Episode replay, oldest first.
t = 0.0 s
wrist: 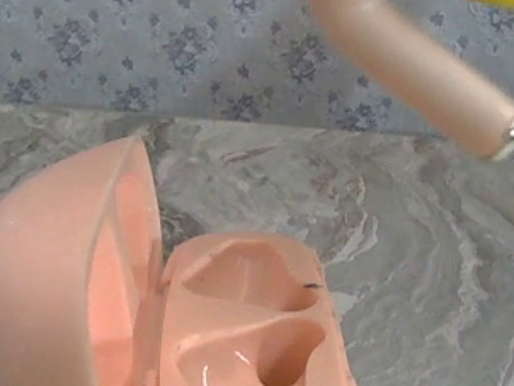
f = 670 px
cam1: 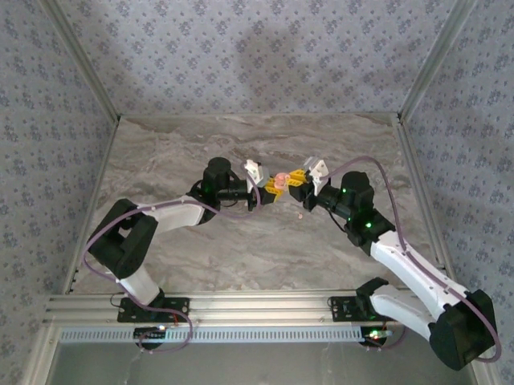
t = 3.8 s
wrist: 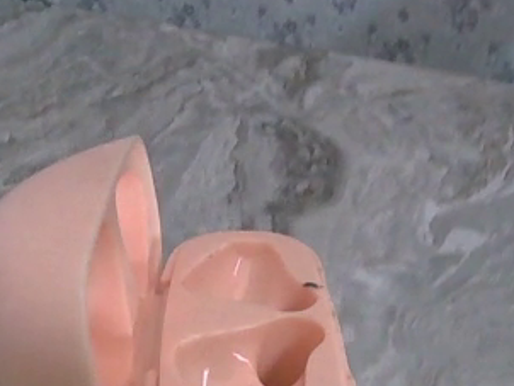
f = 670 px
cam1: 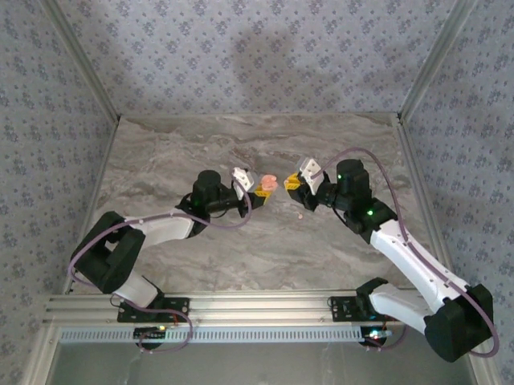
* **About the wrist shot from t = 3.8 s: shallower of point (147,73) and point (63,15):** Point (147,73).
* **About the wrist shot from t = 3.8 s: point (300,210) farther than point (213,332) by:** 0.348 metres.
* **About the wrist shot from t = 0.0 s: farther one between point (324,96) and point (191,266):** Point (324,96).
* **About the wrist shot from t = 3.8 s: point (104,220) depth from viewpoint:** 0.067 metres.
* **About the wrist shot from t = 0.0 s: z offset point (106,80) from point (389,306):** 0.278 metres.
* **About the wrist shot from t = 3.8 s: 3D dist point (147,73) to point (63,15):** 0.156 metres.
